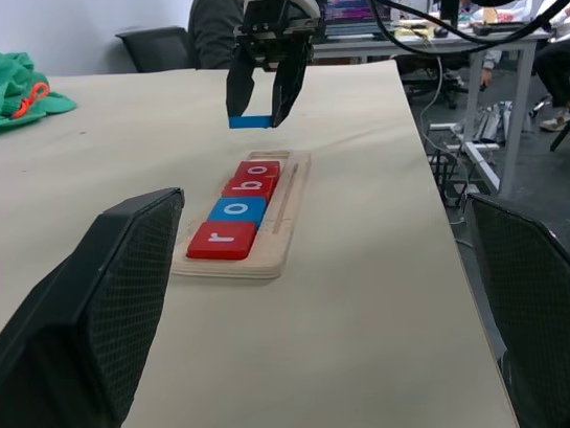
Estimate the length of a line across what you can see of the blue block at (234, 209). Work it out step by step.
Physical size ~ 3.1 cm
Edges: (214, 207), (264, 213)
Size in the image = sqrt((264 - 214)**2 + (213 - 207)**2) = 50 px
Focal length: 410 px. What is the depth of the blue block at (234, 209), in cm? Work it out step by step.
Distance from the camera = focal length * physical size / size in the image = 410 * 3.1 / 50 = 25.4 cm
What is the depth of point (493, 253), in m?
0.087
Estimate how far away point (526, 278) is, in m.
0.074
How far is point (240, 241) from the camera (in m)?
0.211
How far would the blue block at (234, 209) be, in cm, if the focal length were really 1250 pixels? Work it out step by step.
Distance from the camera = focal length * physical size / size in the image = 1250 * 3.1 / 50 = 77.5 cm
